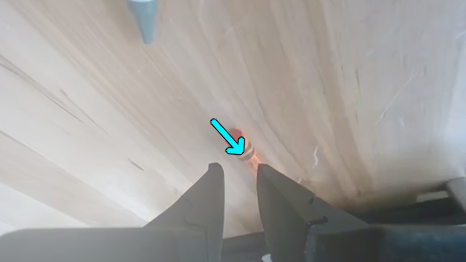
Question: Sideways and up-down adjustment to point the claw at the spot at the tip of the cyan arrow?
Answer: Left by 0.2 cm, up by 0.8 cm.

